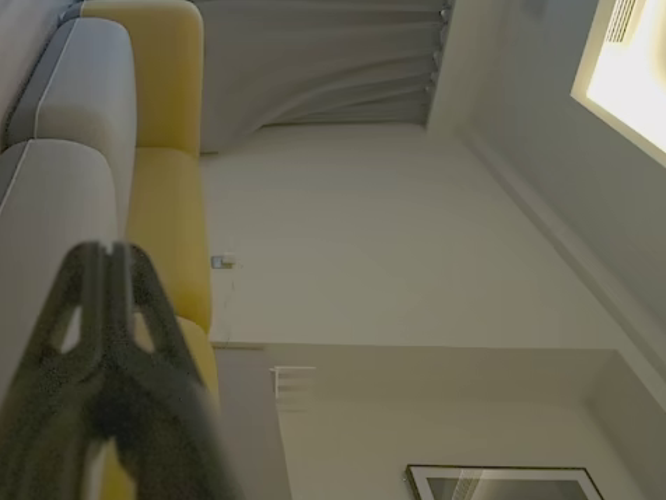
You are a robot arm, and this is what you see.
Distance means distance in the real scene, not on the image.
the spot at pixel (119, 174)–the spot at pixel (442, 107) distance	2.78 metres
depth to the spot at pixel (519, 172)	4.06 metres
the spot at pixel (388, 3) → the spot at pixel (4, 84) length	2.60 metres
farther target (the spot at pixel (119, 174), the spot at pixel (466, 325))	the spot at pixel (466, 325)
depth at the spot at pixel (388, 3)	3.95 metres
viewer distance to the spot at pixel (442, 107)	4.41 metres
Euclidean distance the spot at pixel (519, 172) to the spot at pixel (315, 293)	1.67 metres
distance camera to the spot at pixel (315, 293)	2.90 metres
